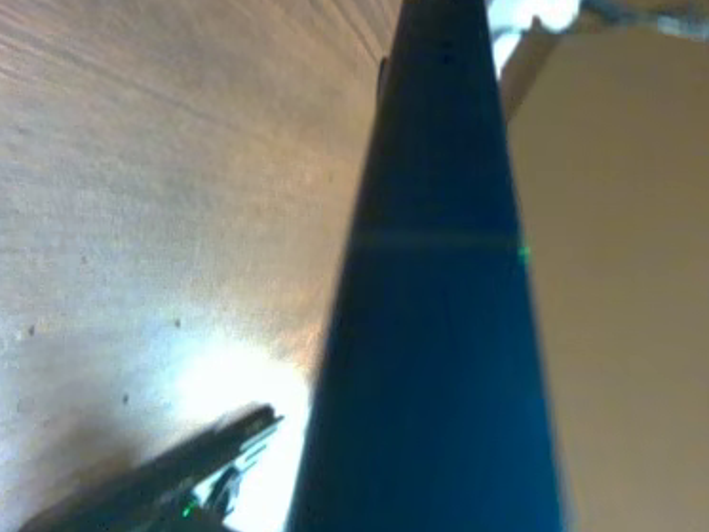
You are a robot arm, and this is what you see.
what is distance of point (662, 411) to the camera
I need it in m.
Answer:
0.804 meters
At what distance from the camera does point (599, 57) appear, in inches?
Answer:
33.5 inches
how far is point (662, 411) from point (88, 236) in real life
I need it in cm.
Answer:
79.1 centimeters
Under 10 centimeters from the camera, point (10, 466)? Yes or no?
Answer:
no
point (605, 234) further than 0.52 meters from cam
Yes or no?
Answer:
yes
